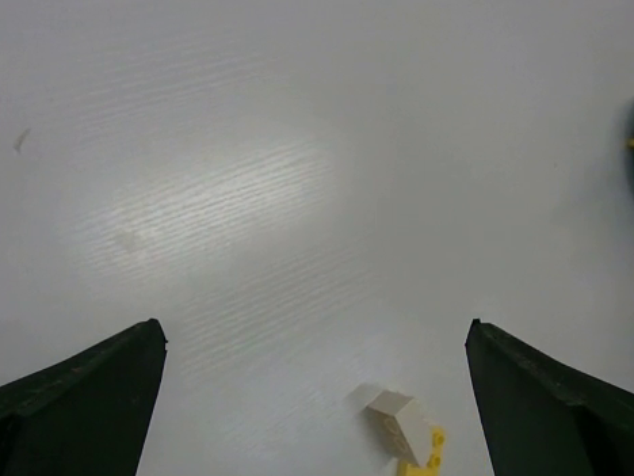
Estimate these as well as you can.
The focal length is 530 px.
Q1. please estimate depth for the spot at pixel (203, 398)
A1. roughly 310 millimetres

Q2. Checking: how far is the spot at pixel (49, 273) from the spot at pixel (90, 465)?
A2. roughly 194 millimetres

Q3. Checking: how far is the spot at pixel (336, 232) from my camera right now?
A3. roughly 362 millimetres

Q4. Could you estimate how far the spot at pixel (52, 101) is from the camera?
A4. roughly 282 millimetres

